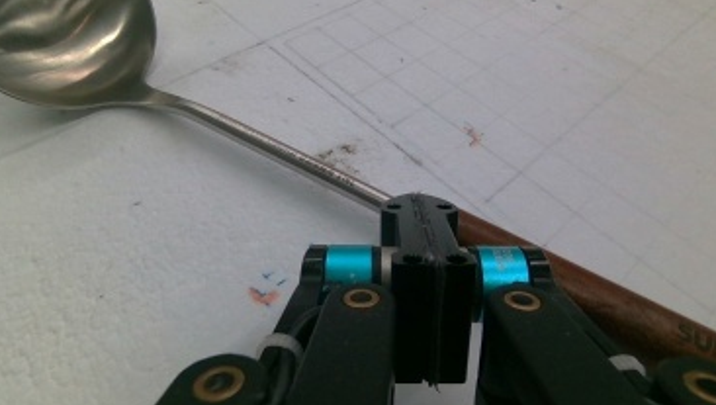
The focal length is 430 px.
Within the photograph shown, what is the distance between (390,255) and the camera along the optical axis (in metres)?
0.081

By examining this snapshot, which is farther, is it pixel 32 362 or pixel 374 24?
pixel 374 24

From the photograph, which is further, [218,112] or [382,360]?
[218,112]

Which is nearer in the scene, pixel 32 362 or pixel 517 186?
pixel 32 362

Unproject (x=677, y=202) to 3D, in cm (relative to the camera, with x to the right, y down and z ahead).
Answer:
(11.8, 0.0, 15.1)

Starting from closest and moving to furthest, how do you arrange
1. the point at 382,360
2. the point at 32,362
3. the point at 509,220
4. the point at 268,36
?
the point at 382,360 → the point at 32,362 → the point at 509,220 → the point at 268,36

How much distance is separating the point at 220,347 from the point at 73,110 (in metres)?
0.116

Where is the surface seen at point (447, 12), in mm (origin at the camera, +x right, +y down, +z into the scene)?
(47, -99, 221)

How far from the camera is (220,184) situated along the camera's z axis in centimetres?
14.8

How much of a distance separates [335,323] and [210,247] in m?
0.082

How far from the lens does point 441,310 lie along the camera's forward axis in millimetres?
74

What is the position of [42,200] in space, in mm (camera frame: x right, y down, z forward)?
(-104, -1, 142)

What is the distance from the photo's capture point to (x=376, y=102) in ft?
0.579

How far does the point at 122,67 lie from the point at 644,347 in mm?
194

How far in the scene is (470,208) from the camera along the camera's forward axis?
0.146m

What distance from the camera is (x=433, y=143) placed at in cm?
16.4

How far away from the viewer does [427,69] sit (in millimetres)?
191

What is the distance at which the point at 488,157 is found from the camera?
16.1cm

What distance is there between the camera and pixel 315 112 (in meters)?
0.172

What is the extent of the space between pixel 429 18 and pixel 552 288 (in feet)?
0.582

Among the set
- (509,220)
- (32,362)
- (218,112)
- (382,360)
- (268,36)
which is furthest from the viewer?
(268,36)

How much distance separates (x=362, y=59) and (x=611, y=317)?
14.6cm
